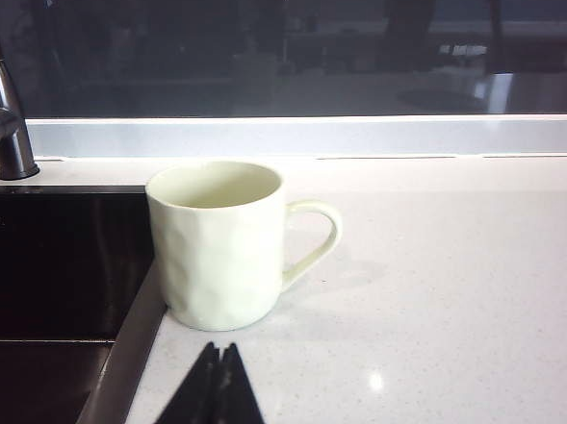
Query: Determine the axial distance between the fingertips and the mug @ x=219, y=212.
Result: In the gripper's forward direction, the gap from the tips to the mug @ x=219, y=212 measures 137 mm.
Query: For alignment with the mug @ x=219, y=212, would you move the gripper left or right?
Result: Horizontally, the mug @ x=219, y=212 is offset from the gripper to the left.
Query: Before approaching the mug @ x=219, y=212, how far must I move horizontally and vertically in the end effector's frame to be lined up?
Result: The alignment correction needed for the mug @ x=219, y=212 in the end effector's frame is 19 mm to the left and 54 mm down.
